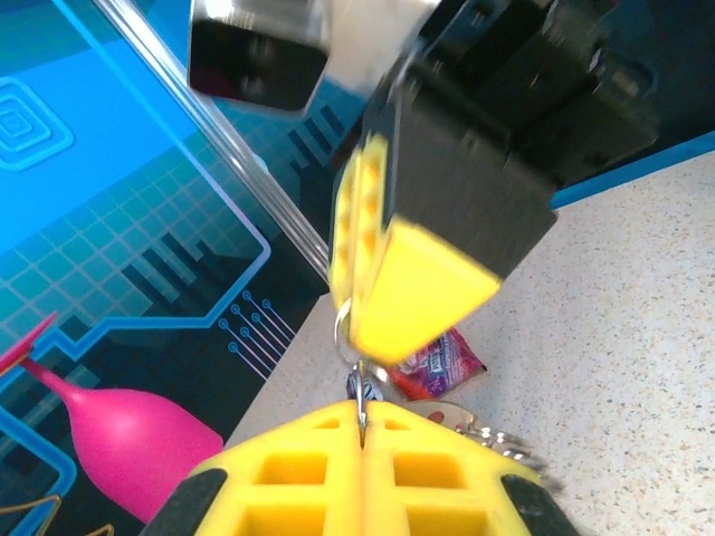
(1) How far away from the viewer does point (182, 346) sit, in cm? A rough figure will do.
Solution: 67 centimetres
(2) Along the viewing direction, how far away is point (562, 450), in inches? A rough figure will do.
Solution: 13 inches
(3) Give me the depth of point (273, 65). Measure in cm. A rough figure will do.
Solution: 14 centimetres
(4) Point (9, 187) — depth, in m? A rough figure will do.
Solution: 0.56 metres
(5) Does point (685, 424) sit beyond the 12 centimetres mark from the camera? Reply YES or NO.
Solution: YES
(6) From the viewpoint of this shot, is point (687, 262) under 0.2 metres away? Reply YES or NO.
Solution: NO
